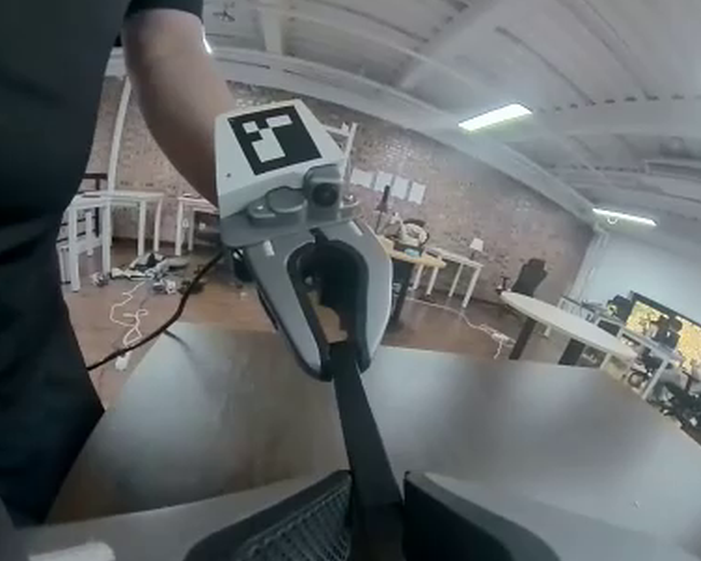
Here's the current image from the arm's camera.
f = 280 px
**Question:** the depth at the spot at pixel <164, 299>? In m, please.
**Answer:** It's roughly 2.010 m from the lens.

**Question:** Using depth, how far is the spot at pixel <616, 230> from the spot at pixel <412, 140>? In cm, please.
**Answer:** ~436.6 cm

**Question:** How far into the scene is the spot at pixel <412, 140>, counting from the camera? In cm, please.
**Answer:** Around 395.1 cm.

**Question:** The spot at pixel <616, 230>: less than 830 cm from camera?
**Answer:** yep

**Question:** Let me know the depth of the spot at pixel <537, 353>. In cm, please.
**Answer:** Roughly 296.3 cm from the viewpoint.

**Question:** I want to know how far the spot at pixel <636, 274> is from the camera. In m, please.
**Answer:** About 3.646 m from the camera.

